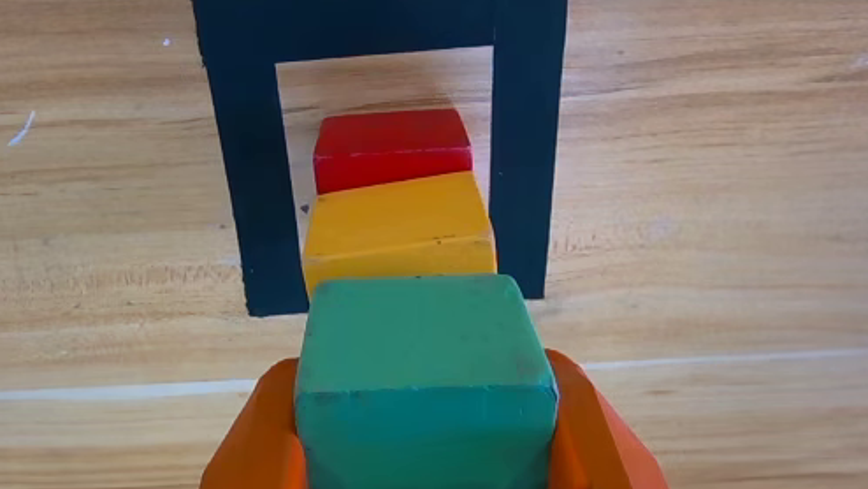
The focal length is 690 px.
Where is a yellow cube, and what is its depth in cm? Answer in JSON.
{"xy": [399, 229], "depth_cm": 14.9}
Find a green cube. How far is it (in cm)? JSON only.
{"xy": [420, 384], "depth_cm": 10.9}
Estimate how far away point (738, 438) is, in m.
0.271
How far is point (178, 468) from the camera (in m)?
0.280
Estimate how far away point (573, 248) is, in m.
0.228
